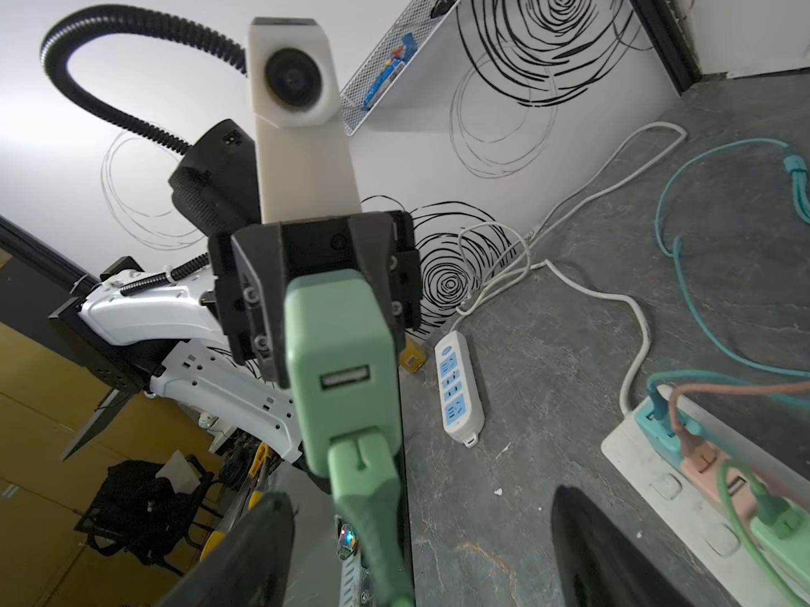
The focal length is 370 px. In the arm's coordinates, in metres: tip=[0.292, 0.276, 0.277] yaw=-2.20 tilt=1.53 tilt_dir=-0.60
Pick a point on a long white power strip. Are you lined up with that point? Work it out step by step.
Long white power strip: pixel (707, 541)
Spot straight below the gripper: (423, 506)
Gap right in the picture: about 0.026 m
Gap up in the picture: about 0.078 m, after correcting for the viewing angle (in raw pixels, the point is below the landing spot)
Picture right, in the arm's axes = (cos(yaw), sin(yaw)) = (cos(-2.20), sin(-2.20)) = (-0.589, -0.808)
Picture up, in the arm's axes = (-sin(yaw), cos(yaw)) = (0.808, -0.589)
Move = gap right * picture right + gap up * picture up = 0.026 * (-0.589, -0.808) + 0.078 * (0.808, -0.589) = (0.048, -0.067) m
New position = tip + move = (0.292, 0.276) + (0.048, -0.067) = (0.340, 0.209) m
Distance to move = sqrt(0.048^2 + (-0.067)^2) = 0.082 m
Lined up (within 0.02 m)? 0.082 >= 0.02, so no
